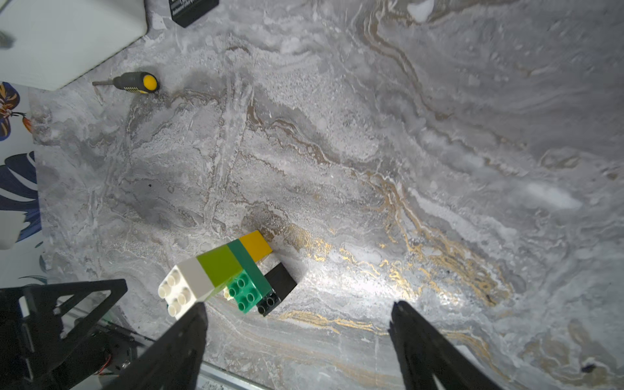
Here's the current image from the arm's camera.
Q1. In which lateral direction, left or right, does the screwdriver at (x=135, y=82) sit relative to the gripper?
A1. Should be left.

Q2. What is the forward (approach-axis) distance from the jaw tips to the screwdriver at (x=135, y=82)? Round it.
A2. Around 28 centimeters to go.

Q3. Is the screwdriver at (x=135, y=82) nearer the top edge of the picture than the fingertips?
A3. Yes.

